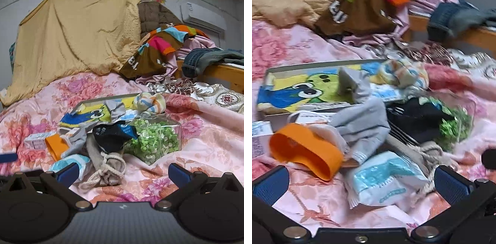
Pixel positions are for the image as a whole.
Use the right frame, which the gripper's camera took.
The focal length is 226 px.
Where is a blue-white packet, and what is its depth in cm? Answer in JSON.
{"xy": [385, 181], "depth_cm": 22.3}
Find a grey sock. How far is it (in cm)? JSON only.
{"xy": [364, 124], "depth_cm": 28.0}
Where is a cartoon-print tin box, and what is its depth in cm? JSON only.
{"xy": [311, 86], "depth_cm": 55.2}
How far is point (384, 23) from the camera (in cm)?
74.5
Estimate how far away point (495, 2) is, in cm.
230.1
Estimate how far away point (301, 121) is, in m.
0.349
